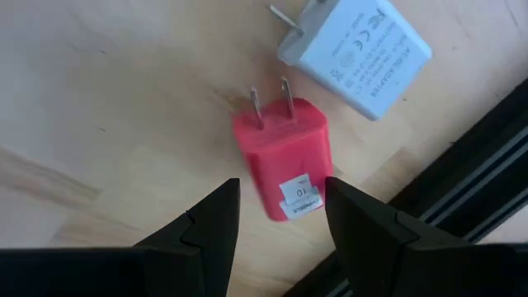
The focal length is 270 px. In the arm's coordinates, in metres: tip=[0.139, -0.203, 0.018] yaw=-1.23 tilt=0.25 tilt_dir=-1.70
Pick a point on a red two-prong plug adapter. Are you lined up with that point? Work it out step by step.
Red two-prong plug adapter: at (284, 153)
Going straight down, the gripper lands at: (288, 192)
Offset right in the image ≈ -0.003 m
Offset up in the image ≈ 0.020 m
Image right, in the arm's axes = (cos(yaw), sin(yaw)) = (cos(-1.23), sin(-1.23)) = (0.334, -0.942)
Image up, in the arm's axes = (-sin(yaw), cos(yaw)) = (0.942, 0.334)
Move = offset right · image right + offset up · image up = -0.003 · (0.334, -0.942) + 0.020 · (0.942, 0.334) = (0.018, 0.010) m
New position = tip + move = (0.139, -0.203) + (0.018, 0.010) = (0.157, -0.193) m
Length of the move = √(0.018² + 0.010²) = 0.021 m
Lined up (within 0.02 m)? 0.021 ≥ 0.02, so no
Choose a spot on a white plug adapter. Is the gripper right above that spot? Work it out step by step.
White plug adapter: at (355, 50)
Going straight down, the gripper lands at: (288, 192)
Offset right in the image ≈ 0.024 m
Offset up in the image ≈ 0.054 m
Image right, in the arm's axes = (cos(yaw), sin(yaw)) = (cos(-1.23), sin(-1.23)) = (0.334, -0.942)
Image up, in the arm's axes = (-sin(yaw), cos(yaw)) = (0.942, 0.334)
Move = offset right · image right + offset up · image up = 0.024 · (0.334, -0.942) + 0.054 · (0.942, 0.334) = (0.059, -0.005) m
New position = tip + move = (0.139, -0.203) + (0.059, -0.005) = (0.198, -0.208) m
Length of the move = √(0.059² + (-0.005)²) = 0.059 m
Lined up (within 0.02 m)? 0.059 ≥ 0.02, so no
